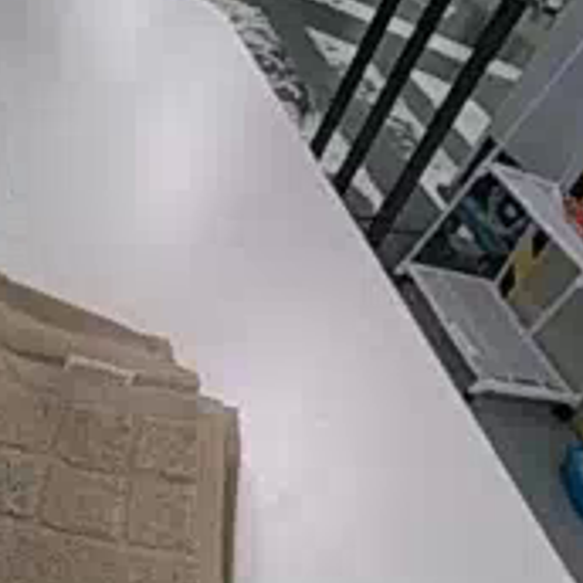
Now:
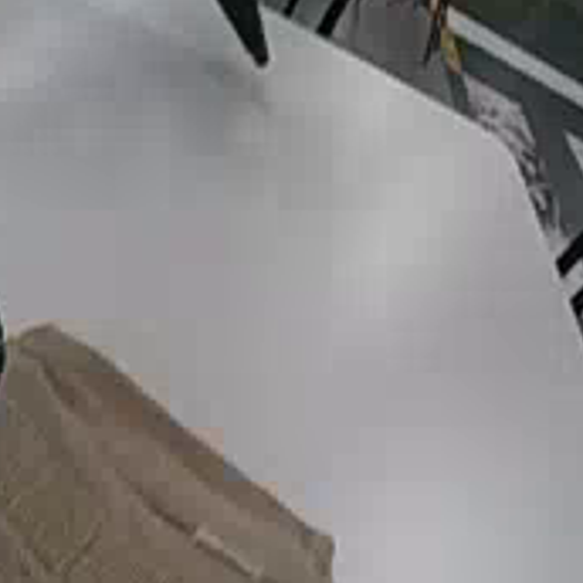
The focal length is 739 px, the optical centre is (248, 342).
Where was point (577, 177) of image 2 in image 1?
[324, 65]
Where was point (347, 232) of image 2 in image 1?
[78, 80]
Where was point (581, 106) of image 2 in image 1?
[316, 1]
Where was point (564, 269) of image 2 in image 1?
[322, 141]
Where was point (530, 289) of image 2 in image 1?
[252, 109]
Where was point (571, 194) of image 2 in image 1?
[321, 81]
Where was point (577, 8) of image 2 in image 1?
out of view
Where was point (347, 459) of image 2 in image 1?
[108, 231]
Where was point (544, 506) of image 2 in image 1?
[280, 246]
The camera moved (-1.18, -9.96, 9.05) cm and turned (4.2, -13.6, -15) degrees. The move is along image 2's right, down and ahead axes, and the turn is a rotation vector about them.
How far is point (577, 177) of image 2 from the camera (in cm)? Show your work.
Same point in image 1: (324, 65)
Lens distortion: small
Corrected for the turn = (324, 65) rotated by (-4.2, 13.6, 15) degrees = (570, 162)
Disparity in y = 162 - 177 = -15 px
Pixels from centre = 162 - 342 = -180 px
Depth = (focal length * move down - pixels from centre * move ahead) / disparity = (739 * (-9.96) - (-180) * 9.05) / (-15) = (-7360.44 - (-1629)) / (-15) = -5731.44 / (-15) = 382.1 cm
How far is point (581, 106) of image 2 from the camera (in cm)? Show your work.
Same point in image 1: (316, 1)
Lens distortion: small
Corrected for the turn = (316, 1) rotated by (-4.2, 13.6, 15) degrees = (578, 98)
Disparity in y = 98 - 106 = -8 px, too small to triangulate
Estimated depth ≈ 490.2 cm
